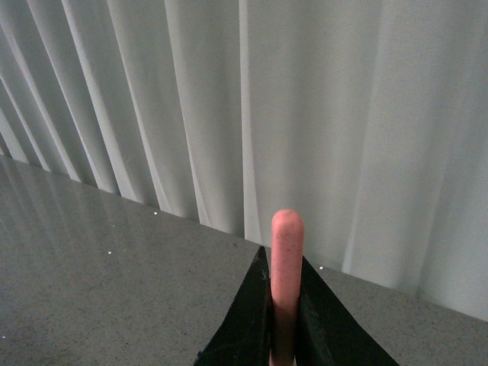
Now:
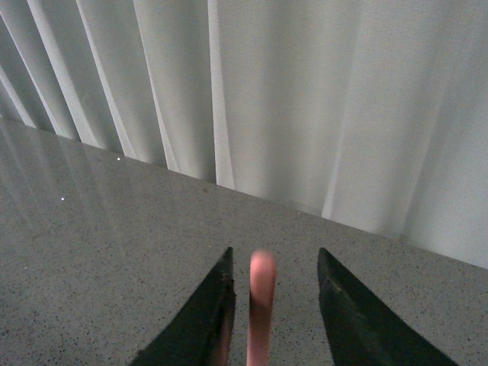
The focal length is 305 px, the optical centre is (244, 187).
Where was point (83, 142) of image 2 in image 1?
[123, 196]
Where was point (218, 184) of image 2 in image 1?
[246, 238]
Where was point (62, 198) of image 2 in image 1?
[109, 252]
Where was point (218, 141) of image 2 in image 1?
[247, 203]
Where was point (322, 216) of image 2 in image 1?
[343, 270]
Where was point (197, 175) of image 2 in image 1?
[227, 230]
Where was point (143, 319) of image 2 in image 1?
out of view
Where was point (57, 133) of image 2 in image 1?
[99, 188]
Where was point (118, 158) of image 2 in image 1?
[155, 213]
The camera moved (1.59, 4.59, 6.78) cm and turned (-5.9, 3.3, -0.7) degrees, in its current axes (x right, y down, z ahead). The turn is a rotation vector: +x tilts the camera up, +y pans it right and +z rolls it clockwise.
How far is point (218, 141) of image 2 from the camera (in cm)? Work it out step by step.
In image 1: (247, 203)
Lens distortion: small
With the camera's turn undone = (247, 203) rotated by (5.9, -3.3, 0.7) degrees = (229, 171)
Parallax in y = 171 - 141 = 30 px
Pixels from centre = 171 - 187 = -16 px
Depth = (focal length * move down - pixels from centre * move ahead) / parallax = (305 * 4.59 - (-16) * 6.78) / 30 = (1399.95 - (-108.48)) / 30 = 1508.43 / 30 = 50.3 cm
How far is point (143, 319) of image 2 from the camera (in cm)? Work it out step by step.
In image 1: out of view, so can't triangulate
Depth by eye ≈ 33.9 cm
